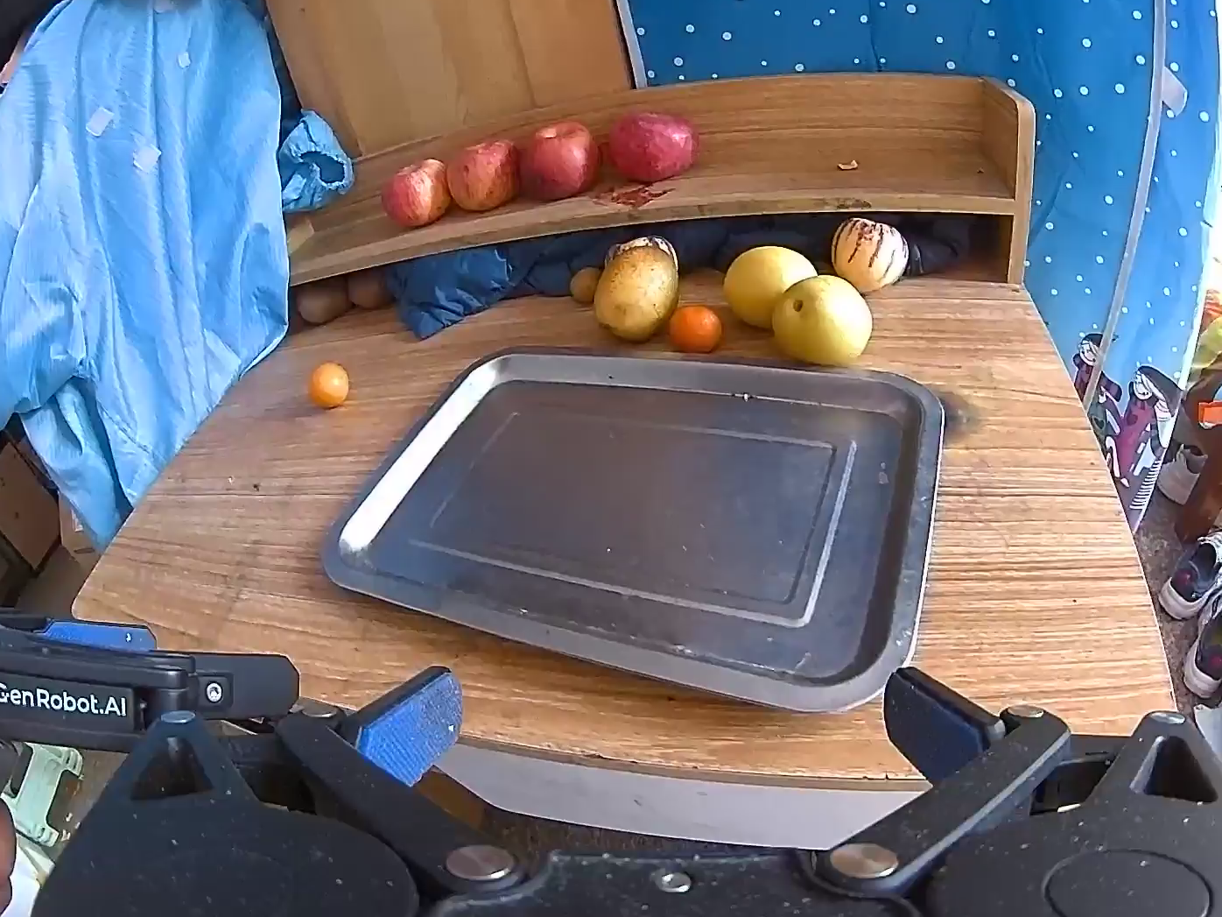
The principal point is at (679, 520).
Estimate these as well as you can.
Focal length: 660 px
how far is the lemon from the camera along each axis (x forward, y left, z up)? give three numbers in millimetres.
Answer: [379, -57, 139]
